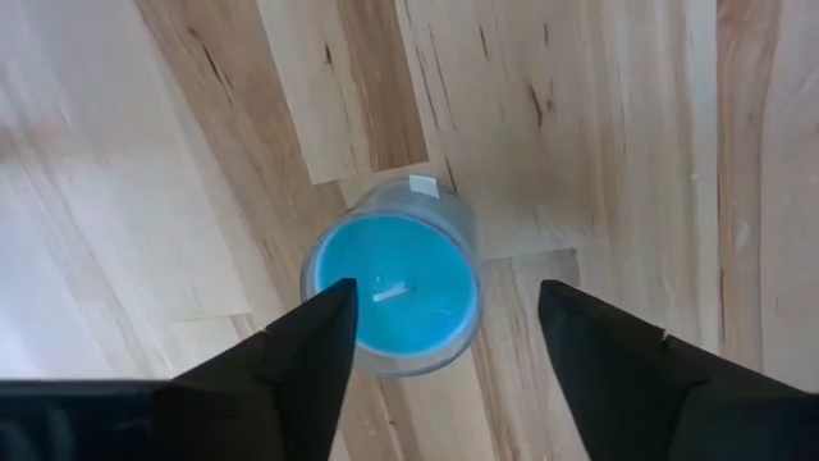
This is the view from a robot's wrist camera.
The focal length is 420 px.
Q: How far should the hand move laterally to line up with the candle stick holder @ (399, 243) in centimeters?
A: 1.4 centimetres to the left.
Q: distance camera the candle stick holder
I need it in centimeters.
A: 11.5 centimetres.
